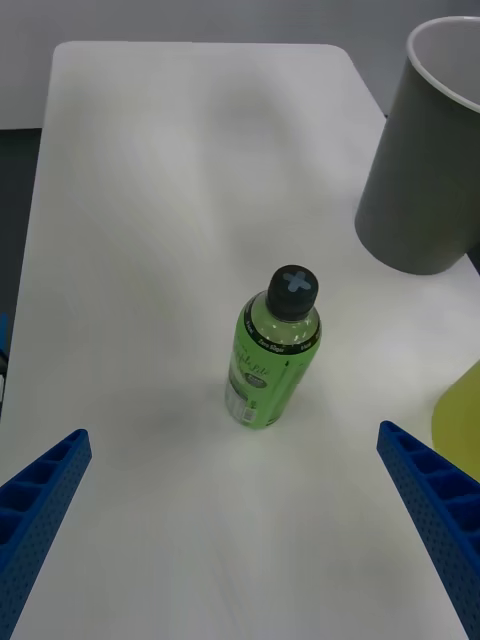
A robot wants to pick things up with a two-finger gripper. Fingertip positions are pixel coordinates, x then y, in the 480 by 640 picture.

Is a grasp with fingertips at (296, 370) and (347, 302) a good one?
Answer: No

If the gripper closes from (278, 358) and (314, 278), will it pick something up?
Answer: Yes

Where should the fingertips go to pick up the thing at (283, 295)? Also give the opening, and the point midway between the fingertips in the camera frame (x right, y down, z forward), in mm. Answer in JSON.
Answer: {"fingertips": [[237, 301], [332, 331]], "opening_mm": 66, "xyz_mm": [32, -4, 264]}

